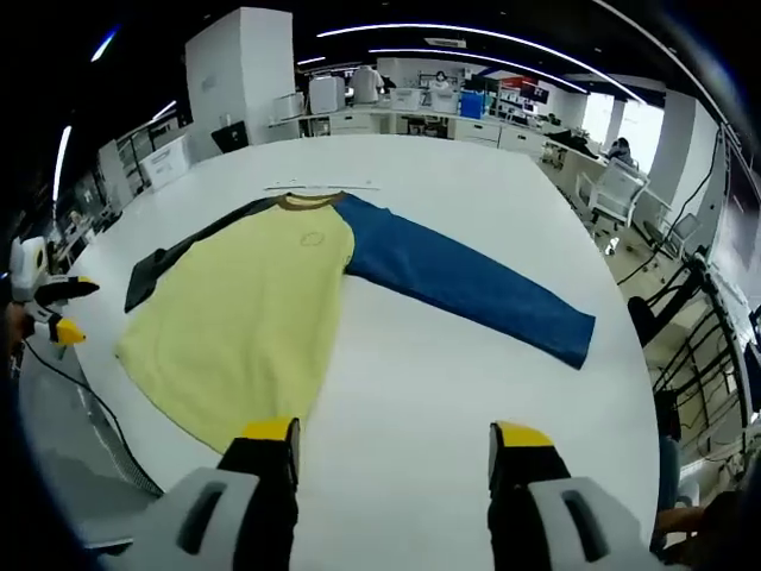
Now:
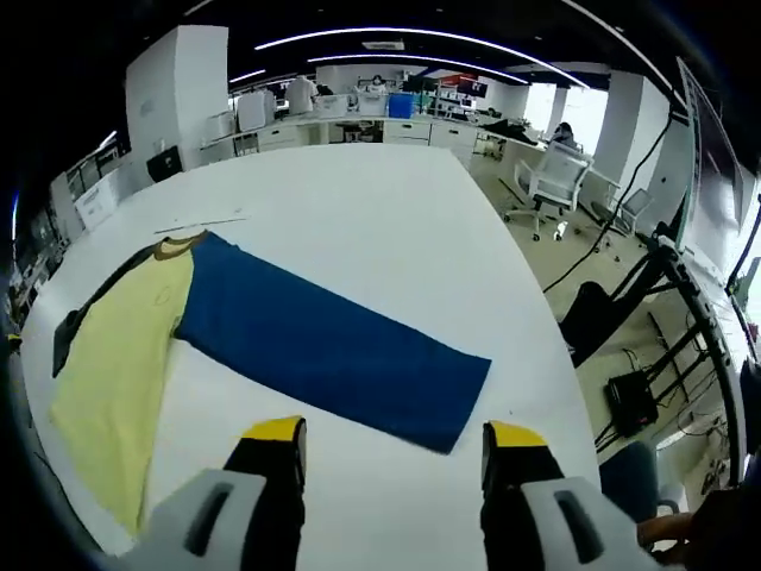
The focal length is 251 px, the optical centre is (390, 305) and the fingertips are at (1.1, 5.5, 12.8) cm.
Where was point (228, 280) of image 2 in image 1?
[392, 234]
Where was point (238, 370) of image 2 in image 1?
[428, 302]
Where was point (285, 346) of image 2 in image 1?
[467, 288]
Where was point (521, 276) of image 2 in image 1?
[602, 269]
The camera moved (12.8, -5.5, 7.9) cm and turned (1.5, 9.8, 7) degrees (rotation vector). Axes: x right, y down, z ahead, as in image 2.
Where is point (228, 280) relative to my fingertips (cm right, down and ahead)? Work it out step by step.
Match in image 1: (392, 234)
Lens distortion: too large to triangulate
Depth ~ 25.6 cm
Right of the camera ~ -19.4 cm
Down from the camera ~ -3.1 cm
Offset = (right, down, depth) - fingertips = (-19.4, -3.1, 25.6) - (1.1, 5.5, 12.8) = (-20.5, -8.6, 12.8) cm
Would the fingertips close on that exact spot? no
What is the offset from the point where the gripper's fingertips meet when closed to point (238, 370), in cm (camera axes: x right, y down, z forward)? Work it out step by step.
Match in image 1: (428, 302)
Lens distortion: too large to triangulate
Depth ~ 18.5 cm
Right of the camera ~ -13.2 cm
Down from the camera ~ 5.7 cm
Offset = (right, down, depth) - fingertips = (-13.2, 5.7, 18.5) - (1.1, 5.5, 12.8) = (-14.3, 0.2, 5.7) cm
Would the fingertips close on that exact spot? no
